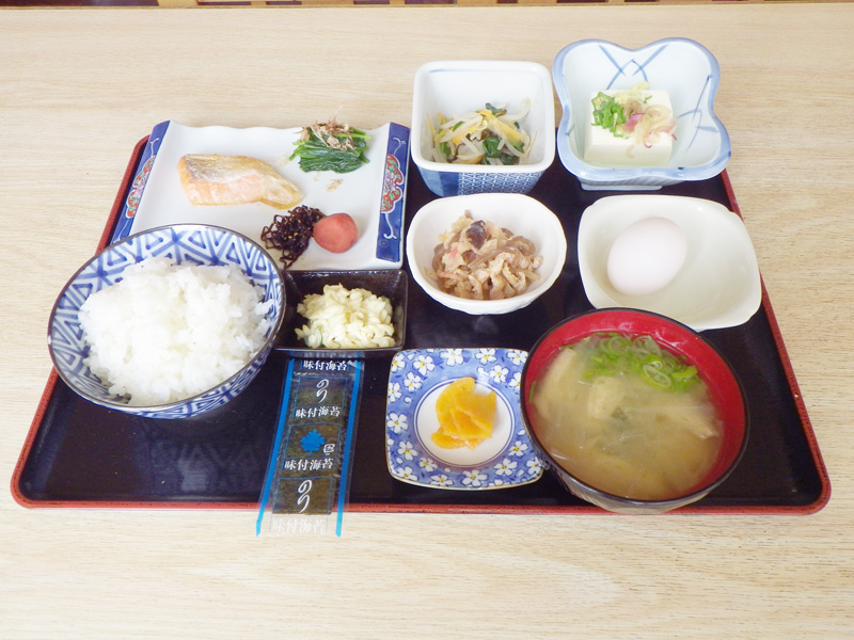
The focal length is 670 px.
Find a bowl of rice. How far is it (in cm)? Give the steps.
Position in the image: (168, 320)
Edges: (52, 358), (281, 282)
Apparent size = sqrt((281 - 52)^2 + (358 - 282)^2) = 241 px
True size ≈ 13.0 cm
Depth = focal length * true size / apparent size = 670 * 13.0 / 241 = 36.1 cm
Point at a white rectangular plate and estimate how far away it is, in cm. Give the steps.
Position in the image: (317, 189)
Edges: (136, 176), (402, 204)
Apparent size = sqrt((402 - 136)^2 + (204 - 176)^2) = 267 px
True size ≈ 18.4 cm
Depth = focal length * true size / apparent size = 670 * 18.4 / 267 = 46.2 cm
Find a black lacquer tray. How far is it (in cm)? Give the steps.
Position in the image: (249, 421)
Edges: (25, 447), (793, 377)
Apparent size = sqrt((793 - 25)^2 + (447 - 377)^2) = 771 px
True size ≈ 41.3 cm
Depth = focal length * true size / apparent size = 670 * 41.3 / 771 = 35.9 cm
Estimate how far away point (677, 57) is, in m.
0.463
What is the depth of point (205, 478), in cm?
34.9
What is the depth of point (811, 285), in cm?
40.9
